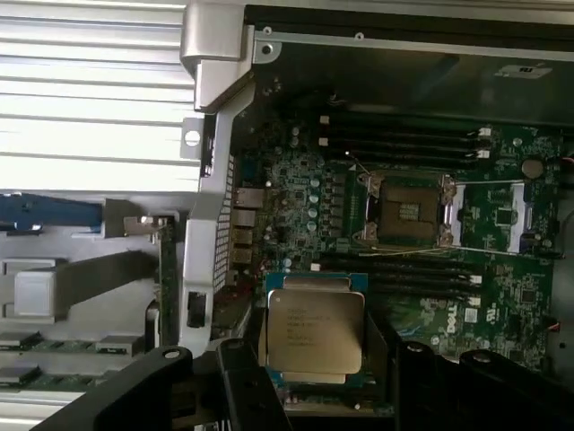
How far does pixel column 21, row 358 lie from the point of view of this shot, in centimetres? 36.0
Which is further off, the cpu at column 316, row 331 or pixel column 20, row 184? pixel column 20, row 184
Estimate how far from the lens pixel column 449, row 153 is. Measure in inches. 13.3
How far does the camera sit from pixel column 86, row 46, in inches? 14.5
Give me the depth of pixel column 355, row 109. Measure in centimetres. 34.0
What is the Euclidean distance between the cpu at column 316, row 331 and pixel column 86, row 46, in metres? 0.392
